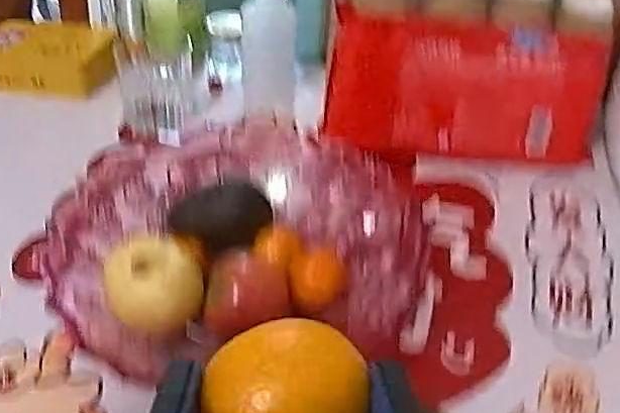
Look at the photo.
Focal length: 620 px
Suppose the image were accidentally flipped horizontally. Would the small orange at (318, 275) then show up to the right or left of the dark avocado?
left
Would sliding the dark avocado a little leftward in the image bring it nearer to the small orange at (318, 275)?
no
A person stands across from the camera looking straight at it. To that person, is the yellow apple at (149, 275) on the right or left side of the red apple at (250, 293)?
right
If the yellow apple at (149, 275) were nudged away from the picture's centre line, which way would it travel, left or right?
left
